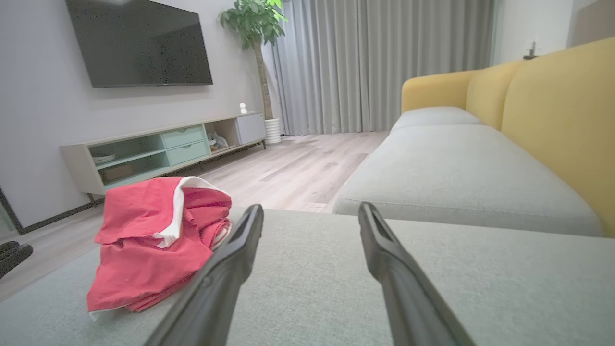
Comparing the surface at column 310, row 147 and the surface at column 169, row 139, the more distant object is the surface at column 310, row 147.
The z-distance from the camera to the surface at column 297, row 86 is 3.7 metres.
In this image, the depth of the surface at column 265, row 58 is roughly 3.5 metres.
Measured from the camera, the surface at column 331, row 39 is 3.3 metres away.
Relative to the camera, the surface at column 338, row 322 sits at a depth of 0.2 metres.
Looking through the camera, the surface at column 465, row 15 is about 2.6 metres away.
